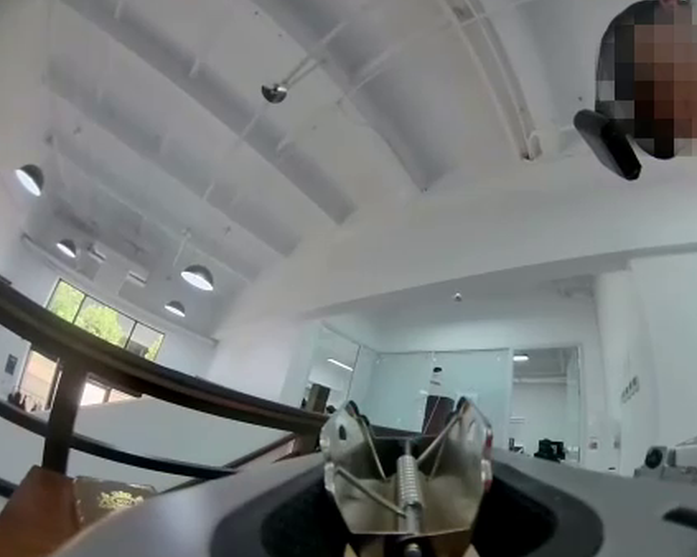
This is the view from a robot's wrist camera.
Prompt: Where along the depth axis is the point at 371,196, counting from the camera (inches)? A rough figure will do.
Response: 137 in

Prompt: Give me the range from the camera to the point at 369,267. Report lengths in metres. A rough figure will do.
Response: 2.78 m

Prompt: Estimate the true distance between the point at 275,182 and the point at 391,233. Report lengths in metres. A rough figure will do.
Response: 1.92 m

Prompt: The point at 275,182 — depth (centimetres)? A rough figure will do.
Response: 365 cm

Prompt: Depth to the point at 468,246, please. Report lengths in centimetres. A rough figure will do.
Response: 192 cm

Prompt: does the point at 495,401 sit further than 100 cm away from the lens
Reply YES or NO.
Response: YES

